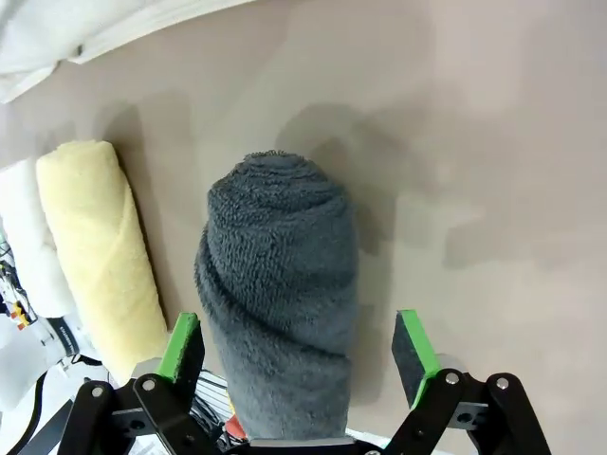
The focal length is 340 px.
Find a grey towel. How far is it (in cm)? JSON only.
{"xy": [280, 303], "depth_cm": 14.3}
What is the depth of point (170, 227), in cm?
26.5
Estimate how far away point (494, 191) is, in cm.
14.7
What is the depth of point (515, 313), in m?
0.163
